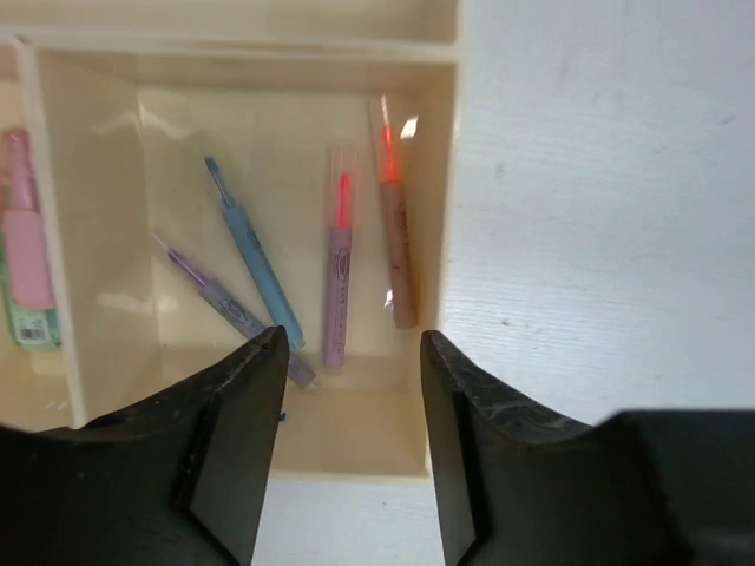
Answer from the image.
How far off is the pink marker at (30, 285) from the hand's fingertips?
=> About 176 millimetres
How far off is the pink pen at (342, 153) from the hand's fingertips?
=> About 114 millimetres
